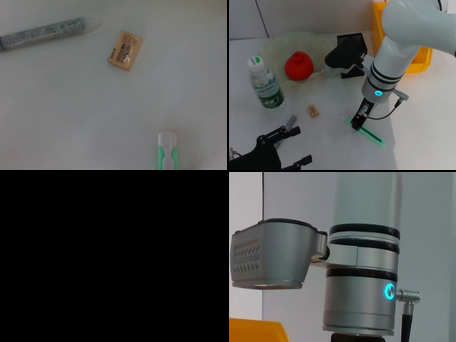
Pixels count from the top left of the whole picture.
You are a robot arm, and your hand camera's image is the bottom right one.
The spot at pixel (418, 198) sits 34.7 in from the camera.
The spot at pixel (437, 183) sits 34.5 in from the camera.
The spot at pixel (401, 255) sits 35.0 in from the camera.
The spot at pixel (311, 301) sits 36.5 in from the camera.
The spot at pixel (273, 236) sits 12.6 in from the camera.
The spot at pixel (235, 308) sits 33.9 in from the camera.
